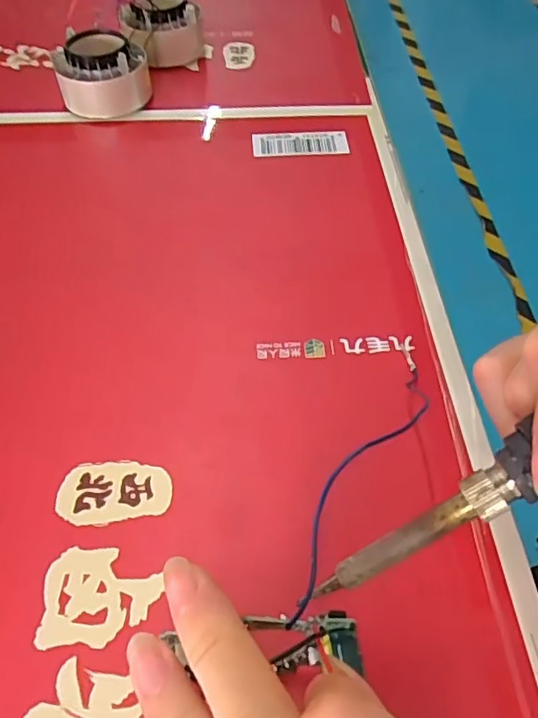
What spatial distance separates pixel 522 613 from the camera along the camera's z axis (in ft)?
0.684

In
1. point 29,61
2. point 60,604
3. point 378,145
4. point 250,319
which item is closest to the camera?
point 60,604

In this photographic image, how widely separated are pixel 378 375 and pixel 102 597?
0.519ft

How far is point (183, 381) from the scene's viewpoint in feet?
0.915

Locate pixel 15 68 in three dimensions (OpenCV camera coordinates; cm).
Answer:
(-20.8, -23.8, 45.4)

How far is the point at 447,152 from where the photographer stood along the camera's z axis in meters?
1.773

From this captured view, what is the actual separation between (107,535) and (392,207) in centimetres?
25.7

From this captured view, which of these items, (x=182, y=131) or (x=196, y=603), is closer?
(x=196, y=603)

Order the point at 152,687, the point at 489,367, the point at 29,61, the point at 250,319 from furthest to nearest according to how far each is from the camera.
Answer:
the point at 29,61, the point at 250,319, the point at 489,367, the point at 152,687

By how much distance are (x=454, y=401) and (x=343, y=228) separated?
14.0 centimetres

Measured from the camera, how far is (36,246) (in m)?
0.357

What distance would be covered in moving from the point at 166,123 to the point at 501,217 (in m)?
1.626

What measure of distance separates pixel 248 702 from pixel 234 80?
446mm

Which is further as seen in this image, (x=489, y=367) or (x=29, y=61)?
(x=29, y=61)

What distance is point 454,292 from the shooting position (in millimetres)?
1646

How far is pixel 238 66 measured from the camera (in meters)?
0.462

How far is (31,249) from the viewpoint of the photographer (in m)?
0.355

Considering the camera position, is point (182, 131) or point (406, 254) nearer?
point (406, 254)

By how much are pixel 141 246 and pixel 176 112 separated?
0.410 feet

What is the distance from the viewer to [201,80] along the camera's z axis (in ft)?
1.464

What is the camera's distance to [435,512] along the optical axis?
14.8cm

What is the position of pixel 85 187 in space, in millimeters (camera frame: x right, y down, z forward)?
(-128, -120, 387)

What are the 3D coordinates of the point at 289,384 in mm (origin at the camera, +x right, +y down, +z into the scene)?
(10, 13, 275)
